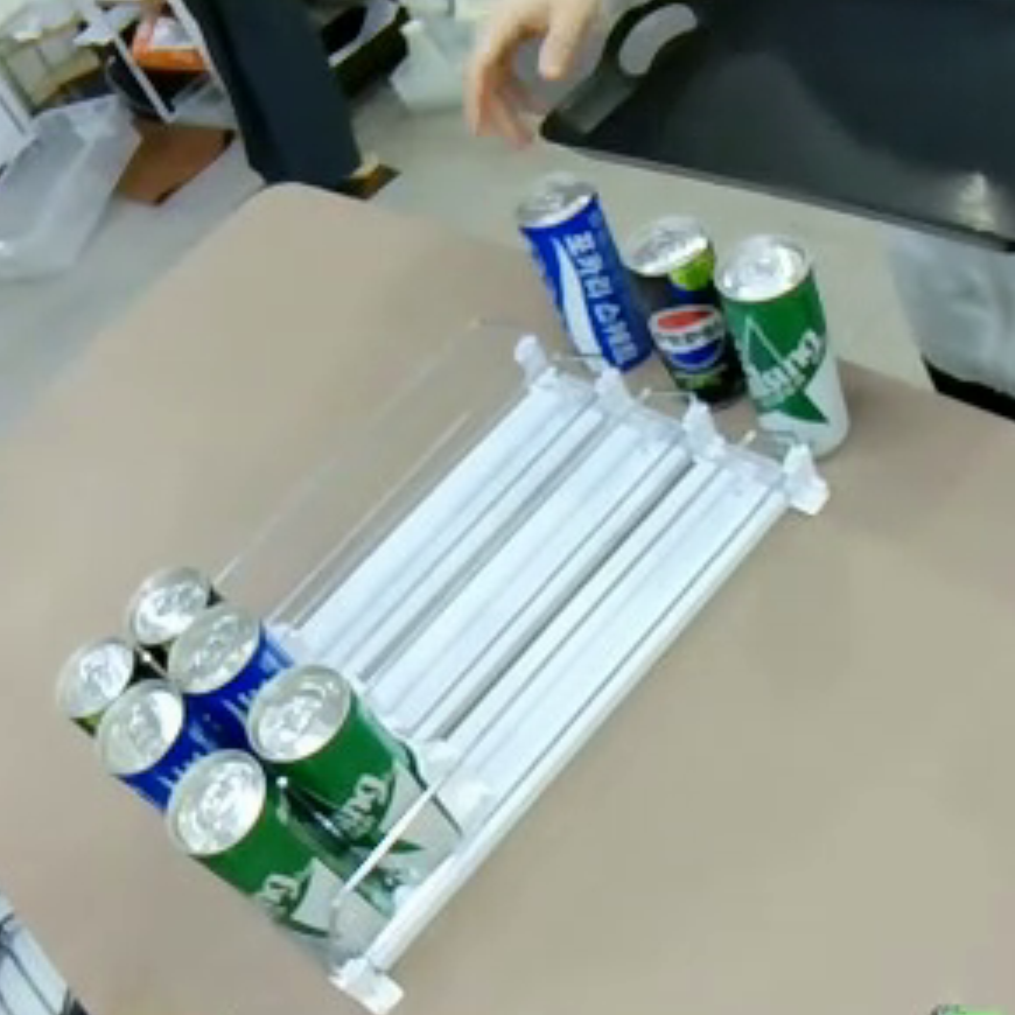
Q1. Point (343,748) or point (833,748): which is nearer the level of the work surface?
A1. point (833,748)

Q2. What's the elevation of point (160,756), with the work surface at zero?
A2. 5.5 inches

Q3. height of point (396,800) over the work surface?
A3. 3.2 inches

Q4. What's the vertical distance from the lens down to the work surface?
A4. 21.7 inches

